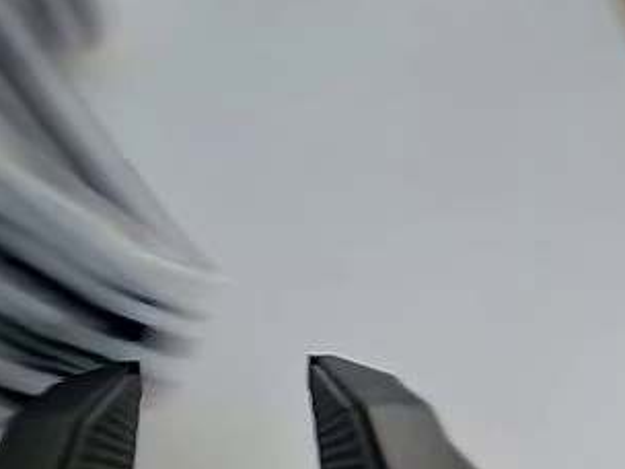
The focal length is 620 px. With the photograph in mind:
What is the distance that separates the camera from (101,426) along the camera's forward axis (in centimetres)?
7.4

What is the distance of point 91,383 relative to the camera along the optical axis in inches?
3.13

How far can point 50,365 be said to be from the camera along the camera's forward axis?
92mm

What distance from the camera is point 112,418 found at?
3.09 inches
